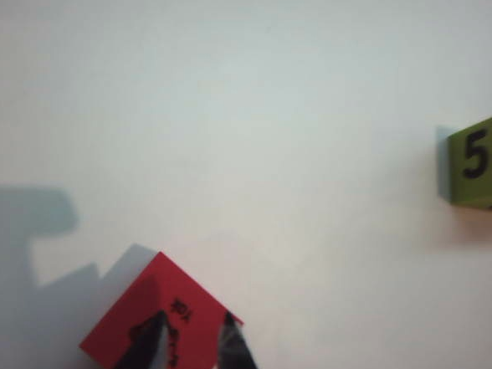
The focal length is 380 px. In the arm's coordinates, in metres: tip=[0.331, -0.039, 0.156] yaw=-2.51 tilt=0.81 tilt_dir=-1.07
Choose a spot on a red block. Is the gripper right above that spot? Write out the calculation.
Red block: pixel (156, 286)
Going straight down, the gripper lands at: (184, 311)
Offset right in the picture ≈ -0.013 m
Offset up in the picture ≈ 0.009 m
Picture right, in the arm's axes = (cos(yaw), sin(yaw)) = (cos(-2.51), sin(-2.51)) = (-0.807, -0.590)
Picture up, in the arm's axes = (-sin(yaw), cos(yaw)) = (0.590, -0.807)
Move = offset right × picture right + offset up × picture up = -0.013 × (-0.807, -0.590) + 0.009 × (0.590, -0.807) = (0.016, 0.000) m
Target = tip + move = (0.331, -0.039) + (0.016, 0.000) = (0.347, -0.039) m
Distance to move = √(0.016² + 0.000²) = 0.016 m
Lined up (within 0.02 m)? 0.016 < 0.02, so yes
